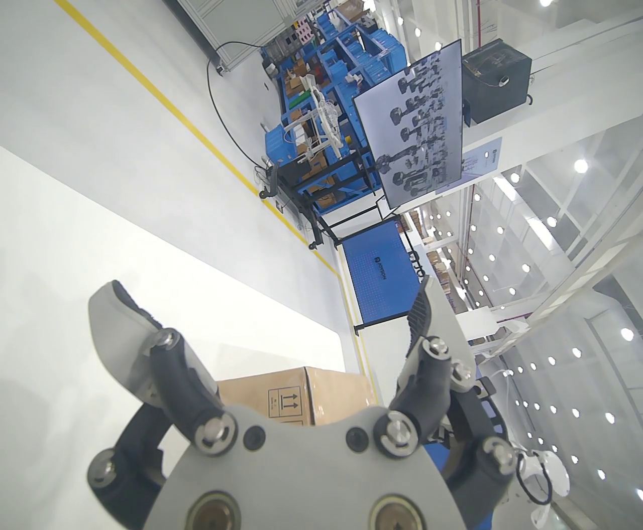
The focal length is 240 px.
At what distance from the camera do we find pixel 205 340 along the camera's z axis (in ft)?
1.236

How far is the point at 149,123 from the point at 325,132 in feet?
5.254

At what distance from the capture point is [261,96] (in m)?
3.462

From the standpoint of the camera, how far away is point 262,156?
2661 mm

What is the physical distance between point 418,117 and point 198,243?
1.973m

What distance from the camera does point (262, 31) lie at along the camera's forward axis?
217.3 cm

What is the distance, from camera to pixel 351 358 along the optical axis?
2.889 metres

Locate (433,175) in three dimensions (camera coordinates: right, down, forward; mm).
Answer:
(1312, -974, 2449)

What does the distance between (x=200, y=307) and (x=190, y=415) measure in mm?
360

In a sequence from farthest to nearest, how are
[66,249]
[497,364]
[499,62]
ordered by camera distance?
[497,364], [499,62], [66,249]

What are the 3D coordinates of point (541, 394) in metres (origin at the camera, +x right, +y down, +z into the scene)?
(5.333, 2.846, 5.059)

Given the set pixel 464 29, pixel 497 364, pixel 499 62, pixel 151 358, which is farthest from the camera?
pixel 497 364

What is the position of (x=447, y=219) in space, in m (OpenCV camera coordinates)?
(3.314, -1.184, 5.582)

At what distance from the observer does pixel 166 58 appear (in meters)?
1.674

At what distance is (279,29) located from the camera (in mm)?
2177

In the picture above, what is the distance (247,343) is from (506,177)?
5.988 meters

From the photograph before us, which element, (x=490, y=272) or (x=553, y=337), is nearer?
(x=553, y=337)

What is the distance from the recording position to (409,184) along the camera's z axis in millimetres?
2520

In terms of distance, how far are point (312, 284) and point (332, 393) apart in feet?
7.519

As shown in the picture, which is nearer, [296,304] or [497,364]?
[296,304]

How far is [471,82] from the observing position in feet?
8.451

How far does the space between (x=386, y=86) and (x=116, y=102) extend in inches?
67.94

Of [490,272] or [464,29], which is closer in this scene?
[464,29]
